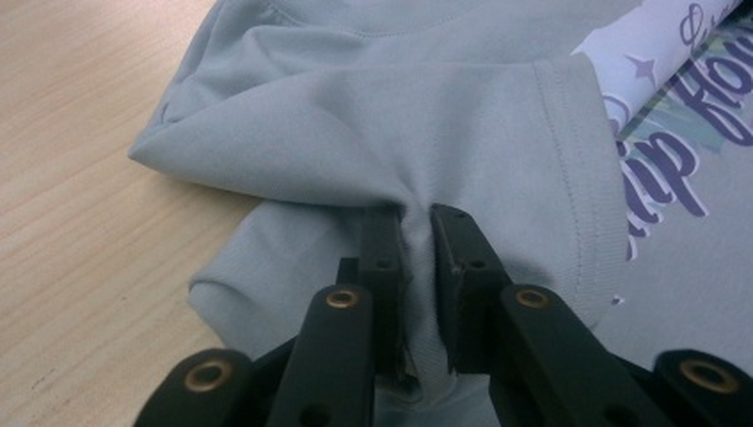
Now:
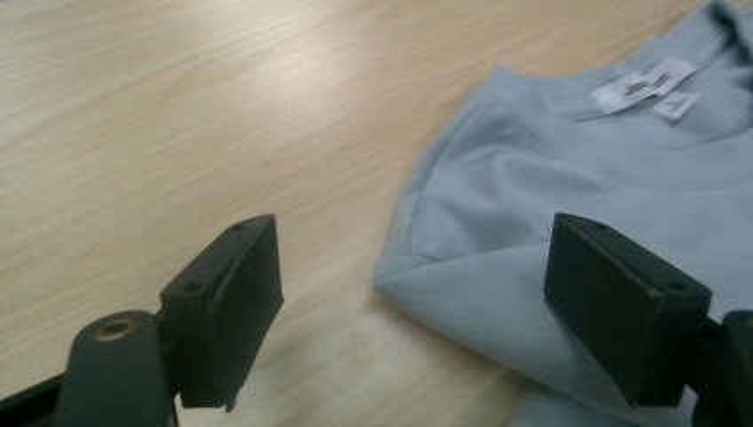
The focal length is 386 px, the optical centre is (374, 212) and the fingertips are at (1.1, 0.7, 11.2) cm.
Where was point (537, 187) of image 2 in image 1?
[297, 50]
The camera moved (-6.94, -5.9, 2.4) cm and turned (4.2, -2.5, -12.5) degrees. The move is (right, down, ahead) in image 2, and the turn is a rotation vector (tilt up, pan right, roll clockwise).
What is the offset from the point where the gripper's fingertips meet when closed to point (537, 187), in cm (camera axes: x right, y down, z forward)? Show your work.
Match in image 1: (297, 50)
Lens distortion: small
Without the rotation = (297, 50) rotated by (-4.2, 2.5, 12.5) degrees = (349, 73)
Shift in x = 349 − 537 = -188 px
Pixels from centre = 349 − 374 = -25 px
Depth = (focal length × move right − pixels from centre × move ahead) / shift = (386 × (-6.94) − (-25) × 2.4) / (-188) = (-2678.84 − (-60)) / (-188) = -2618.84 / (-188) = 13.9 cm
Right of the camera = (x − centre x) × depth / focal length = (537 − 374) × 13.9 / 386 = 5.9 cm
Down from the camera = (y − centre y) × depth / focal length = (187 − 212) × 13.9 / 386 = -0.9 cm
Offset = (right, down, depth) − fingertips = (5.9, -0.9, 13.9) − (1.1, 0.7, 11.2) = (4.8, -1.6, 2.7) cm
Between the fingers? no
